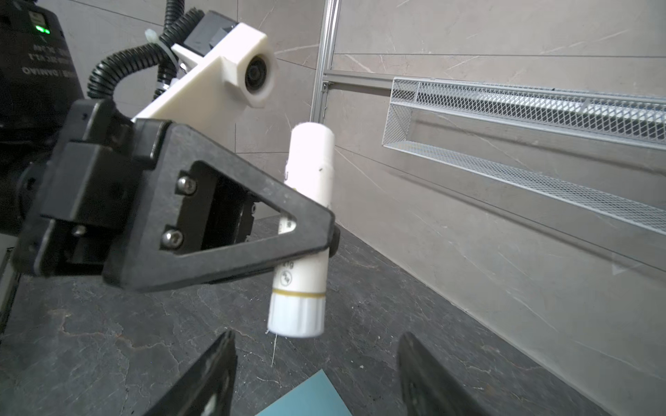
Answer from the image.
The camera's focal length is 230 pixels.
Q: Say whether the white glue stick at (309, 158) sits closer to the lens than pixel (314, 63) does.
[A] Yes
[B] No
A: A
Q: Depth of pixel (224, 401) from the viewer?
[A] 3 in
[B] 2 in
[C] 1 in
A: A
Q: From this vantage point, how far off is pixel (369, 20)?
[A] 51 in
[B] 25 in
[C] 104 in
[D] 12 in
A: B
